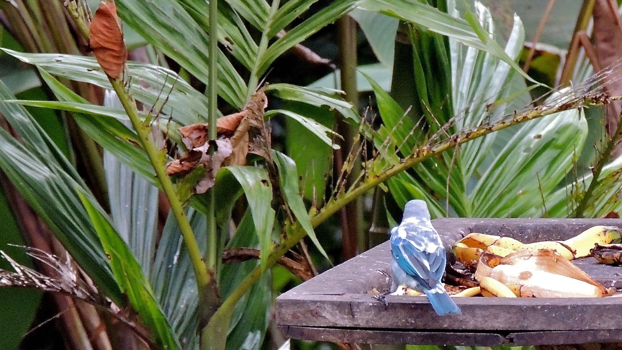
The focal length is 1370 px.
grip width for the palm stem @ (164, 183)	1.5 centimeters
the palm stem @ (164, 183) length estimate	27.8 centimeters
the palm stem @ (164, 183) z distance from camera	170.8 centimeters
